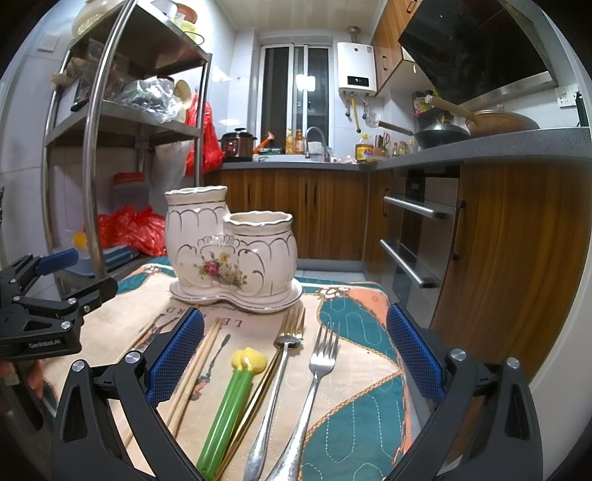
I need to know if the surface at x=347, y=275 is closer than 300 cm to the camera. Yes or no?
yes
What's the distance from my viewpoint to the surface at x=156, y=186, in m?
0.964 m
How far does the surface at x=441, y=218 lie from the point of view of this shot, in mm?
533 mm
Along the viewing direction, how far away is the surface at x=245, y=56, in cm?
162.0 cm
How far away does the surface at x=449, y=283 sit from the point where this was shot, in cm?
49.0 cm
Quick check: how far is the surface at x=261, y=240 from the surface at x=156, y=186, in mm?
1026 mm
